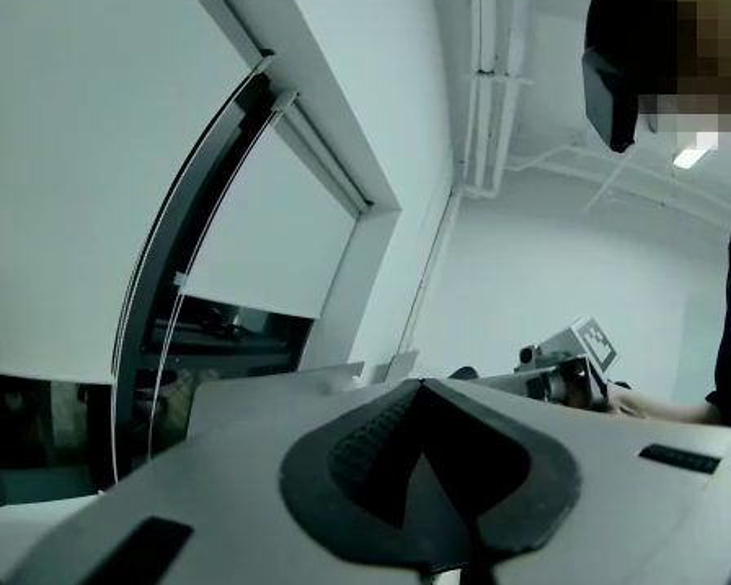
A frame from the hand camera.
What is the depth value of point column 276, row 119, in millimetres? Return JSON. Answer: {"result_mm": 689}
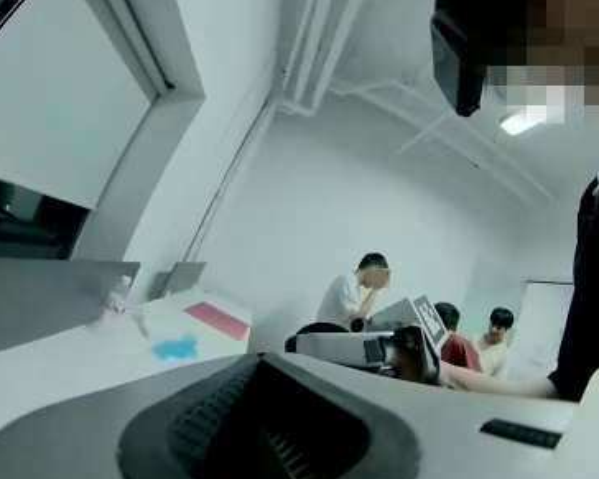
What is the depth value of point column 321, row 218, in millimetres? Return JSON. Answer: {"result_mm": 2207}
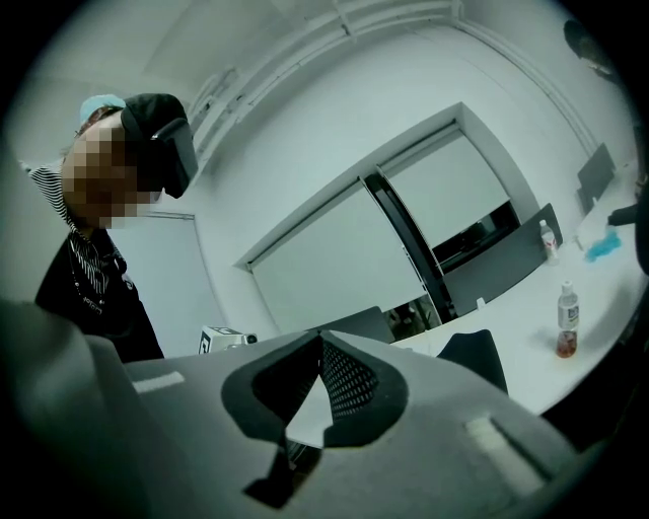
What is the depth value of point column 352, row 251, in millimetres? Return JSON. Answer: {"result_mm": 988}
